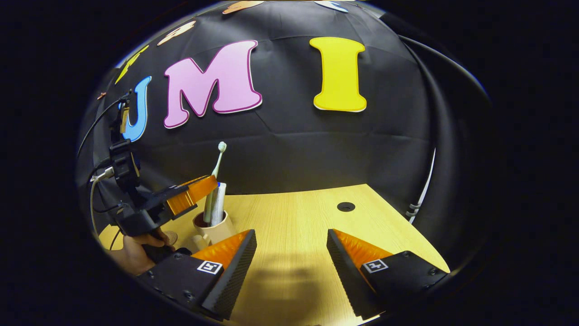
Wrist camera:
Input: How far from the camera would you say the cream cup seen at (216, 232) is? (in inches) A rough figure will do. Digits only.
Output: 9
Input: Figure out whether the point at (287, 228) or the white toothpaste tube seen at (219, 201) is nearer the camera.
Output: white toothpaste tube seen at (219, 201)
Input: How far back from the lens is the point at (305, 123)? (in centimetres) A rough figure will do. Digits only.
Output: 41
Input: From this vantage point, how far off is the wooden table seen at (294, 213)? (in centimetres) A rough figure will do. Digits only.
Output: 40
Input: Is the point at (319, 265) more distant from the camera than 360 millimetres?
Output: no
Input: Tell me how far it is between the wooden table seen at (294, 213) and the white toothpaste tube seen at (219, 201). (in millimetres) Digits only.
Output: 217
